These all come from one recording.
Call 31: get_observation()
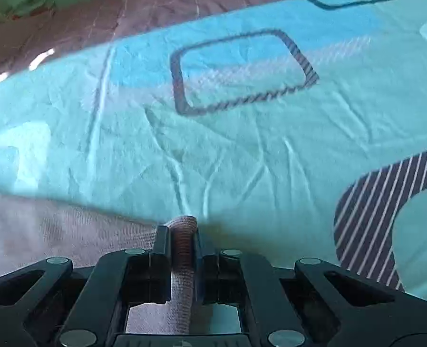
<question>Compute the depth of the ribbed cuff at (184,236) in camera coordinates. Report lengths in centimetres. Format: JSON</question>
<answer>{"answer_cm": 12.8}</answer>
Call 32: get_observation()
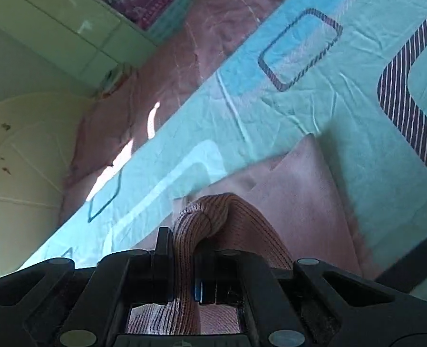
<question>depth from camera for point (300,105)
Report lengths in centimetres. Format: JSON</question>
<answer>{"answer_cm": 37.0}</answer>
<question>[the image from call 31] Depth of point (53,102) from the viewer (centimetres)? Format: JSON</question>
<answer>{"answer_cm": 29.3}</answer>
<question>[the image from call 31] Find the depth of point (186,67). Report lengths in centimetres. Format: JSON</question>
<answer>{"answer_cm": 28.7}</answer>
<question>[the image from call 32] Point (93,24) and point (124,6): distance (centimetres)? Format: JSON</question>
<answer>{"answer_cm": 26.1}</answer>
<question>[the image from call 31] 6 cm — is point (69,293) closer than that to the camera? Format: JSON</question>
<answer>{"answer": false}</answer>
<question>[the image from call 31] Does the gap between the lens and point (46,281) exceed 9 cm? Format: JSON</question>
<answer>{"answer": false}</answer>
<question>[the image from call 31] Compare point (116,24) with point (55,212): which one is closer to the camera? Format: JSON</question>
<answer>{"answer": "point (55,212)"}</answer>
